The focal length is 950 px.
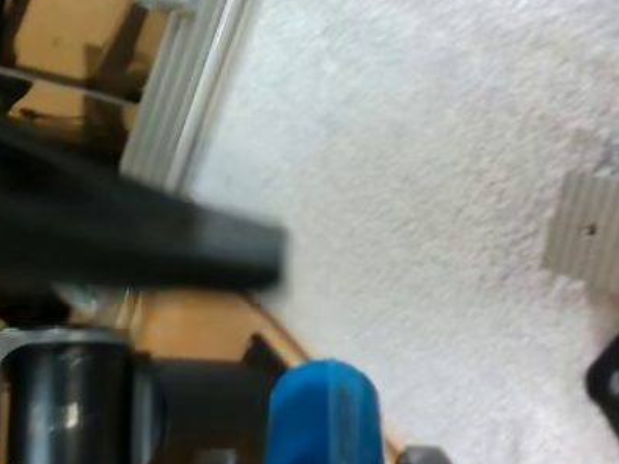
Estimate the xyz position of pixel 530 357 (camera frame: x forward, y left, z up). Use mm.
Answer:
(411, -94, -54)

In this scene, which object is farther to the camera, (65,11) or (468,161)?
(65,11)

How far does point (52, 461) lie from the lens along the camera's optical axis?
1.510ft

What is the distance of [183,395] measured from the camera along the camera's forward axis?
0.495m

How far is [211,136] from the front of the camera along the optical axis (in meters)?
0.649

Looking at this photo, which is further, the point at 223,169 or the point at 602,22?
the point at 223,169

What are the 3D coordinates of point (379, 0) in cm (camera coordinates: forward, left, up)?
(52.4, -3.8, 12.5)

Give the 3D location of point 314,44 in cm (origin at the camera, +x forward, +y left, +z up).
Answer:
(56.6, -0.3, 11.0)

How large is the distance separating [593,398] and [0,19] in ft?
6.366

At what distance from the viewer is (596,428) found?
382mm

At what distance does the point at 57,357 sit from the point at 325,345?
143 millimetres

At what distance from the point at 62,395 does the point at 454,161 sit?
8.79 inches

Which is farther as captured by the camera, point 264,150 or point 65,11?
point 65,11

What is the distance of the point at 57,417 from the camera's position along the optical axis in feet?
1.526

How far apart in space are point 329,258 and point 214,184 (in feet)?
0.461

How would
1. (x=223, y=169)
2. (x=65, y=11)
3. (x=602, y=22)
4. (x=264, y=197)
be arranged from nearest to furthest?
(x=602, y=22)
(x=264, y=197)
(x=223, y=169)
(x=65, y=11)

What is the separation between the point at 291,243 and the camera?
1.829 feet

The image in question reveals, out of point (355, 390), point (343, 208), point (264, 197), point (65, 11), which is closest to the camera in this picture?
point (355, 390)

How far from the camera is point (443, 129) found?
0.471 m

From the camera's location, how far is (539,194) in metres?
0.419

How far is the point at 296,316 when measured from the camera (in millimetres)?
547

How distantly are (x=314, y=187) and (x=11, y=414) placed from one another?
20.5cm

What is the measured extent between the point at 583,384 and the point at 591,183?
7.8 cm
